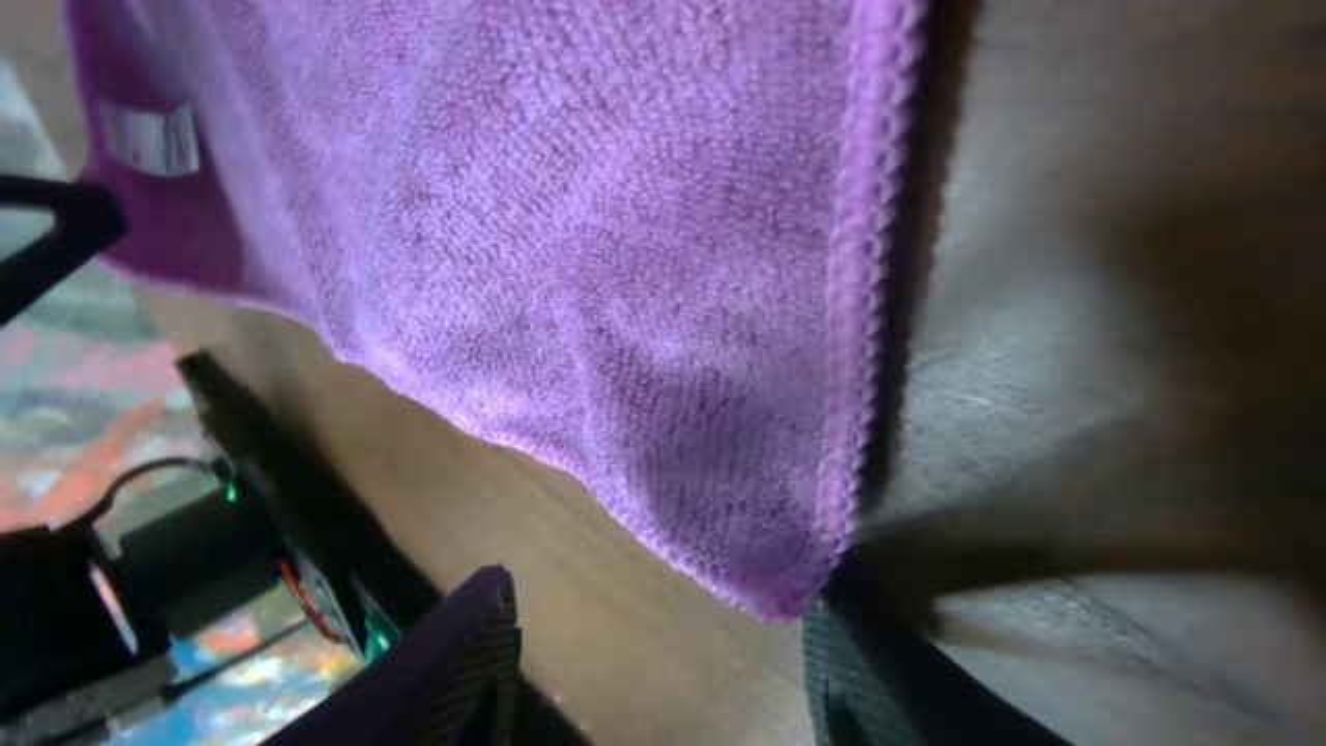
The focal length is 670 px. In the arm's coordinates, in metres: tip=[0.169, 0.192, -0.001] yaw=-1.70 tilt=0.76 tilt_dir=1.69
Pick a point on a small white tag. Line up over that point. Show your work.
Small white tag: at (150, 135)
Spot straight below the gripper: (694, 580)
Gap right in the image ≈ -0.227 m
Gap up in the image ≈ 0.024 m
Image right, in the arm's axes = (cos(yaw), sin(yaw)) = (cos(-1.70), sin(-1.70)) = (-0.129, -0.992)
Image up, in the arm's axes = (-sin(yaw), cos(yaw)) = (0.992, -0.129)
Move = gap right × image right + gap up × image up = -0.227 × (-0.129, -0.992) + 0.024 × (0.992, -0.129) = (0.053, 0.222) m
Goal = tip + move = (0.169, 0.192) + (0.053, 0.222) = (0.222, 0.414) m
Distance to move = √(0.053² + 0.222²) = 0.228 m
Lined up to begin with (within 0.02 m)? 0.228 ≥ 0.02, so no
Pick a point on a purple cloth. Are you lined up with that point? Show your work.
Purple cloth: at (554, 195)
Spot straight below the gripper: (694, 580)
Gap right in the image ≈ -0.035 m
Gap up in the image ≈ 0.049 m
Image right, in the arm's axes = (cos(yaw), sin(yaw)) = (cos(-1.70), sin(-1.70)) = (-0.129, -0.992)
Image up, in the arm's axes = (-sin(yaw), cos(yaw)) = (0.992, -0.129)
Move = gap right × image right + gap up × image up = -0.035 × (-0.129, -0.992) + 0.049 × (0.992, -0.129) = (0.053, 0.028) m
Goal = tip + move = (0.169, 0.192) + (0.053, 0.028) = (0.222, 0.220) m
Distance to move = √(0.053² + 0.028²) = 0.060 m
Lined up (within 0.02 m)? 0.060 ≥ 0.02, so no
